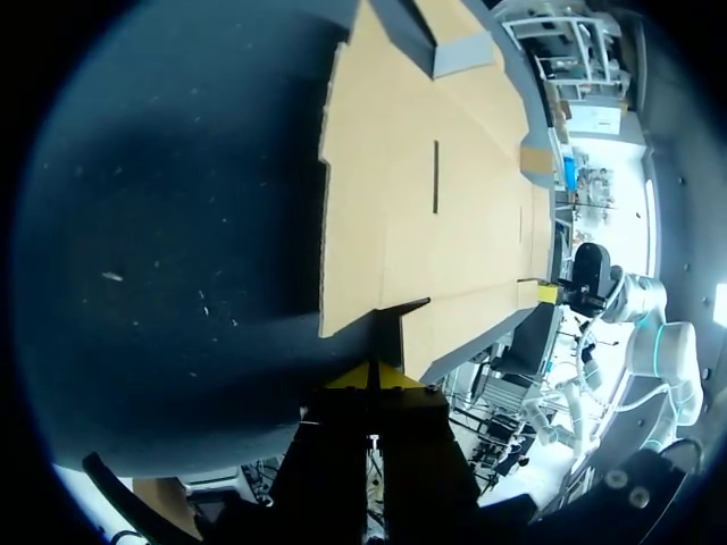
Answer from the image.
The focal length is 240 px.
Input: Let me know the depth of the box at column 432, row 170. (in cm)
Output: Estimated at 11.7 cm.
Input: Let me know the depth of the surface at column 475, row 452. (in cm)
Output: Estimated at 348.4 cm.
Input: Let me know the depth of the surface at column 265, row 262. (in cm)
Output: Estimated at 6.9 cm.
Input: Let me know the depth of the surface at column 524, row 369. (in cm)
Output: Estimated at 99.5 cm.
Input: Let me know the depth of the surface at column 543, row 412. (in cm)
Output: Estimated at 120.3 cm.
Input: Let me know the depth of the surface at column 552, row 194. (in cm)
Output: Estimated at 49.7 cm.
